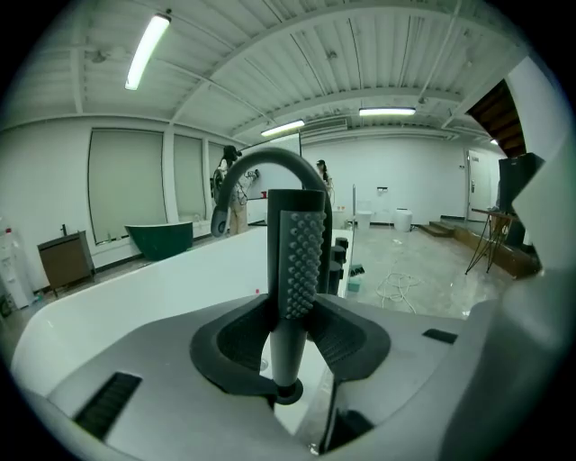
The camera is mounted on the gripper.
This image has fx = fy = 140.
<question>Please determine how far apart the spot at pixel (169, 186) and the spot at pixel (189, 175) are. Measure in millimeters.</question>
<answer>686 mm</answer>
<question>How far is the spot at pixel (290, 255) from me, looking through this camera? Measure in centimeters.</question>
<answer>8 cm</answer>
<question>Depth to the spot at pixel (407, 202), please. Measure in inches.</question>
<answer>150 in</answer>
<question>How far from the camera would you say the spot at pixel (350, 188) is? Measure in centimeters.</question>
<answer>444 cm</answer>
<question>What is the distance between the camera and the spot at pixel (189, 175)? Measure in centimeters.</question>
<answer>320 cm</answer>
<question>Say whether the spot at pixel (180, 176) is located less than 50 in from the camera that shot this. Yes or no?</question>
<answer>no</answer>
